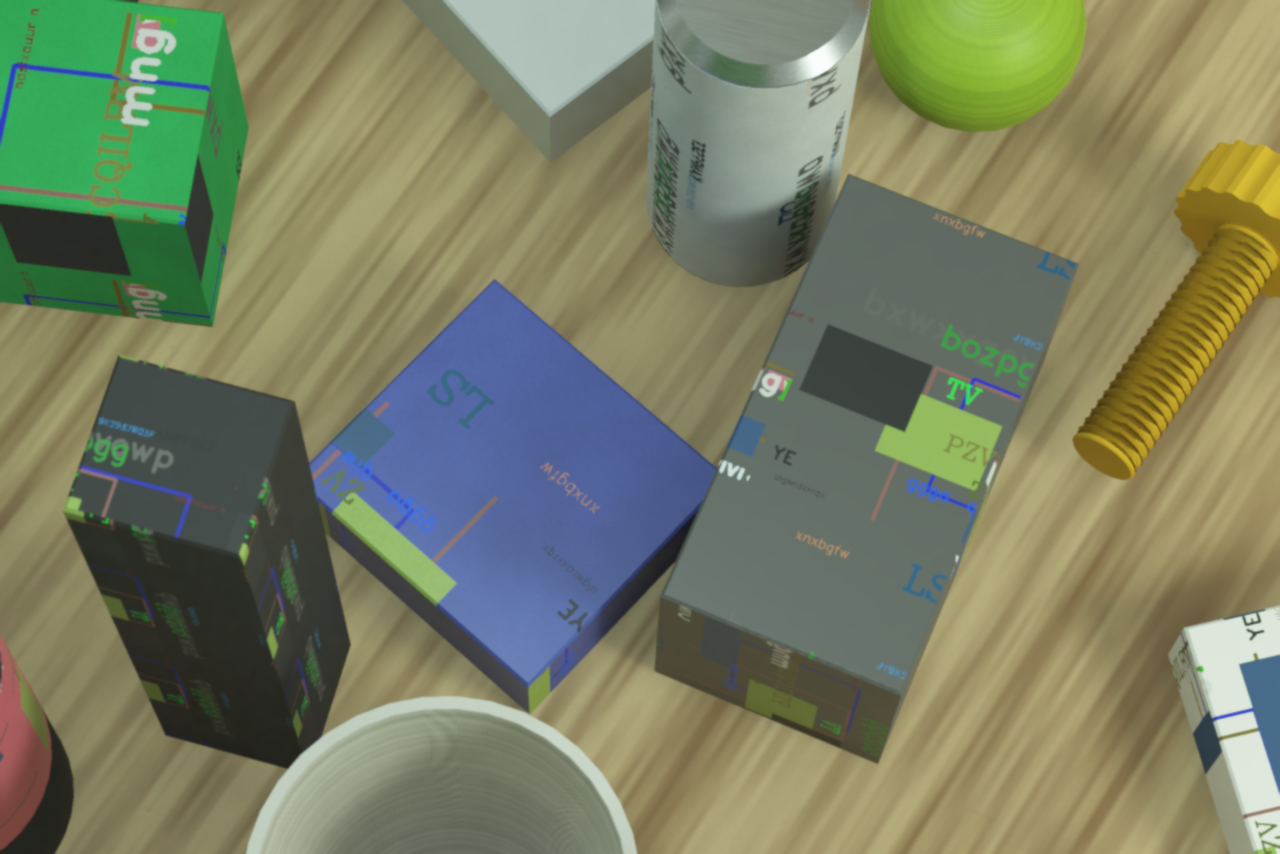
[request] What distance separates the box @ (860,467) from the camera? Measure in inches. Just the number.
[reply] 32.7
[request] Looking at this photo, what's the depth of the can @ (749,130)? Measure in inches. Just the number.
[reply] 32.4
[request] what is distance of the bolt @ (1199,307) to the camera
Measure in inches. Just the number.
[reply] 34.9
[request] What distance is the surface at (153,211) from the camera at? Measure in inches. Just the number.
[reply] 33.4
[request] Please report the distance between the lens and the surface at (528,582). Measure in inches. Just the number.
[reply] 33.9
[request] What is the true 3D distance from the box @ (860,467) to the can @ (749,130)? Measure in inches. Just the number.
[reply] 3.5
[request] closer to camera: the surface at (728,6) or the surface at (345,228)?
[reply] surface at (728,6)
